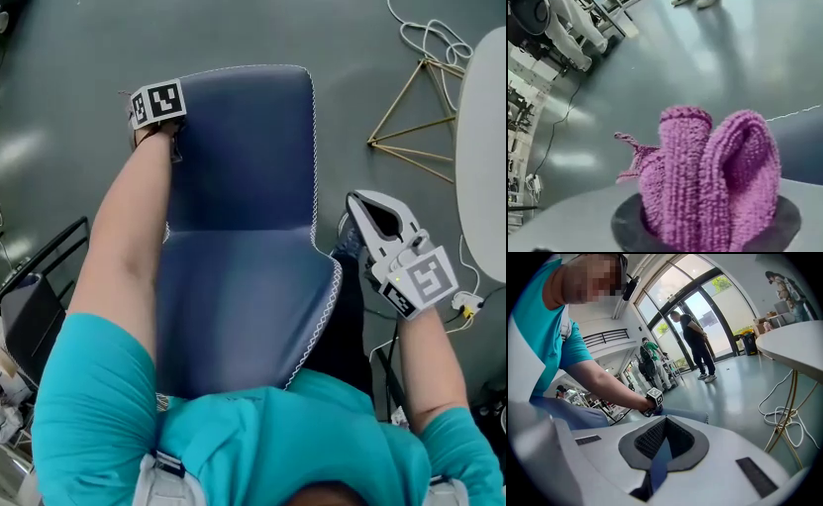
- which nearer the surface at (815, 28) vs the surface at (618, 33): The surface at (815, 28)
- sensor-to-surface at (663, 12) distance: 1144 mm
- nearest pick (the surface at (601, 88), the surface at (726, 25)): The surface at (726, 25)
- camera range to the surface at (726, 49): 634 mm
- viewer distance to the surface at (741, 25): 627 mm
